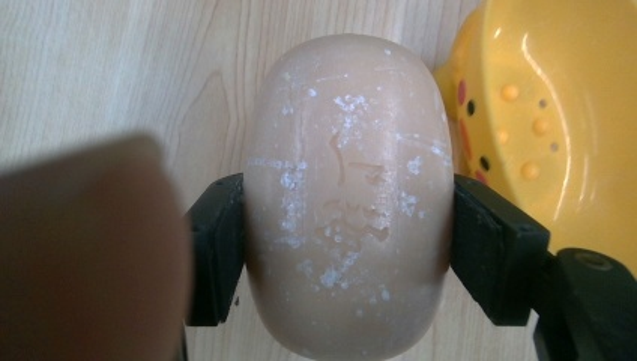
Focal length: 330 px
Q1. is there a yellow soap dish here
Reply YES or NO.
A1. YES.

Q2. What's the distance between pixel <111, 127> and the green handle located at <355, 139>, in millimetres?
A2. The camera can't see the green handle from here.

